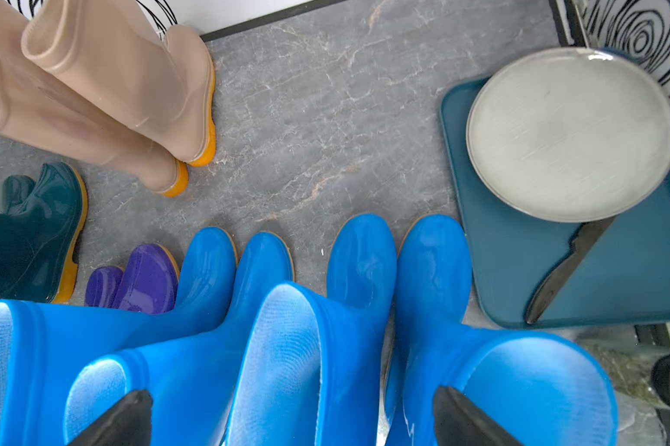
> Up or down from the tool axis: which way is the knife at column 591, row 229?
Down.
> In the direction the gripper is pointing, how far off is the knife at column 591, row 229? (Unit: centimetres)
24.8 centimetres.
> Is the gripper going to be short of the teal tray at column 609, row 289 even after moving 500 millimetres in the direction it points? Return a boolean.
False
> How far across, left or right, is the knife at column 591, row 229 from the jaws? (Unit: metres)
Right by 0.348 metres.
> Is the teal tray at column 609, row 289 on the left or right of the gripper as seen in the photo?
Right.
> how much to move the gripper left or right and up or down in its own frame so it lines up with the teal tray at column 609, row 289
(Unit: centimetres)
Right by 35.6 centimetres and down by 10.8 centimetres.
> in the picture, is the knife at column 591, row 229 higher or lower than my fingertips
Higher.
